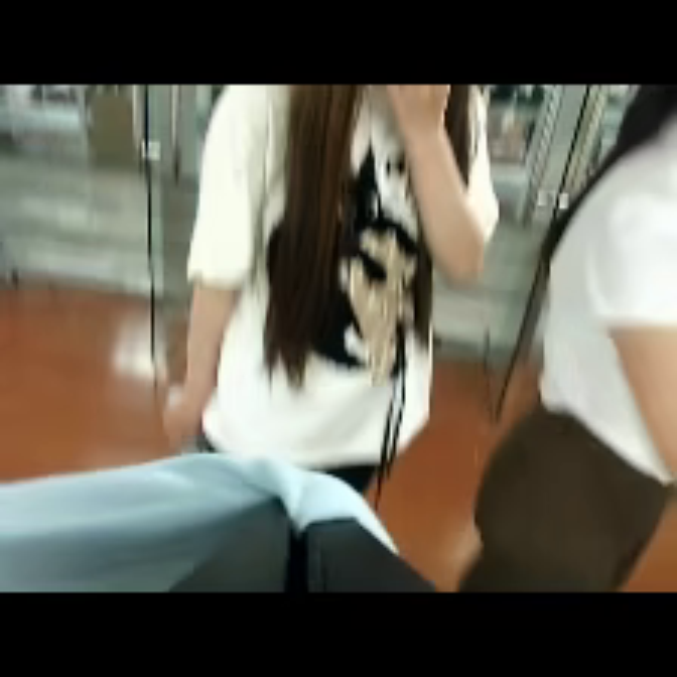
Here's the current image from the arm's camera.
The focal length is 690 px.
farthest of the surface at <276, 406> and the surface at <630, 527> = The surface at <276, 406>
